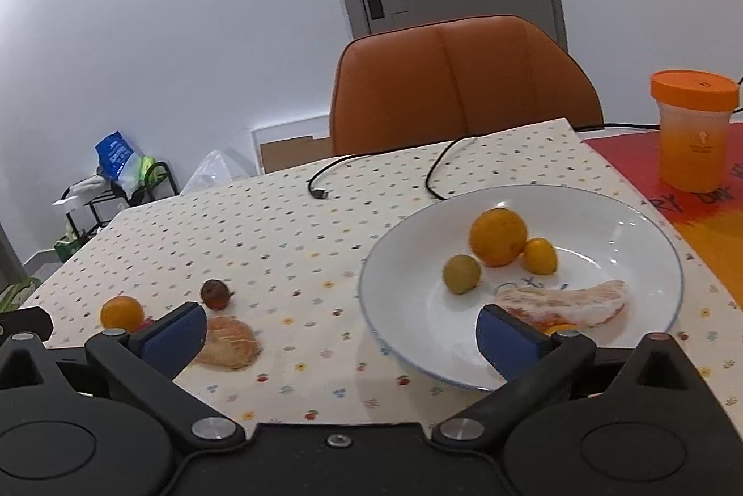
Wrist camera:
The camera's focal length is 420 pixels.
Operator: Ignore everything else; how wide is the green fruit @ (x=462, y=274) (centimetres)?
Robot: Roughly 2.7cm
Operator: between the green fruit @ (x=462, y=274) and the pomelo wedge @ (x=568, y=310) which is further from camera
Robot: The green fruit
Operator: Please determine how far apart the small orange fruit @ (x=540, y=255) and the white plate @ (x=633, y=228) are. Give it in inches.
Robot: Roughly 2.9in
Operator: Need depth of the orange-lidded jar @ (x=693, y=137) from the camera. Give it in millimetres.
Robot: Roughly 290mm
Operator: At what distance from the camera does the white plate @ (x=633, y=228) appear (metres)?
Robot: Roughly 0.244m
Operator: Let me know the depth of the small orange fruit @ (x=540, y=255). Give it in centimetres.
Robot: Roughly 26.6cm
